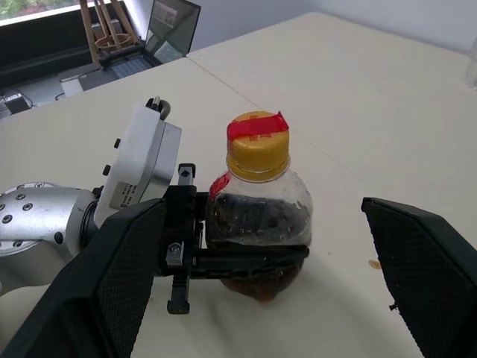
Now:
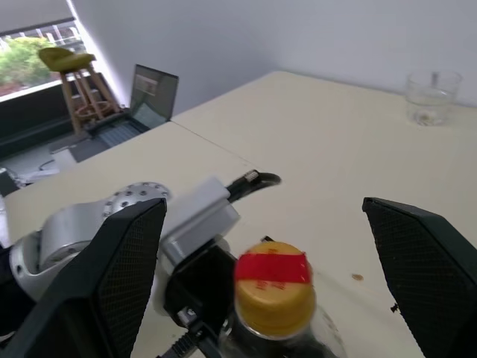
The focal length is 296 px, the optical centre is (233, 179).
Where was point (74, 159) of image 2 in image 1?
[81, 88]
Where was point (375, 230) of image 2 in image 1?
on the gripper
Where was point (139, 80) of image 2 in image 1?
[158, 8]
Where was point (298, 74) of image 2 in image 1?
[339, 19]
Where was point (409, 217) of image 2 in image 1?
on the gripper
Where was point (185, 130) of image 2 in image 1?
[200, 68]
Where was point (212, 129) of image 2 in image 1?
[230, 70]
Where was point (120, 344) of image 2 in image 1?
on the gripper
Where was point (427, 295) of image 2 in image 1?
on the gripper
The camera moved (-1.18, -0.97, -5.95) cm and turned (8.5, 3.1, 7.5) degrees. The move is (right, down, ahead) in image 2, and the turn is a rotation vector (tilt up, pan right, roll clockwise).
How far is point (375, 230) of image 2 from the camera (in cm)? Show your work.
In image 1: it moves with the camera, so can't triangulate
Depth by eye ≈ 9.7 cm
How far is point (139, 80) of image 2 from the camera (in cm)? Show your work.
In image 1: (158, 8)
Lens distortion: small
Without the rotation = (158, 8) rotated by (-8.5, -3.1, -7.5) degrees = (129, 71)
Shift in x = 129 − 139 = -10 px
Pixels from centre = 129 − 233 = -104 px
Depth = (focal length × move right − pixels from centre × move ahead) / shift = (296 × (-1.18) − (-104) × (-5.95)) / (-10) = (-349.28 − 618.8) / (-10) = -968.08 / (-10) = 96.8 cm
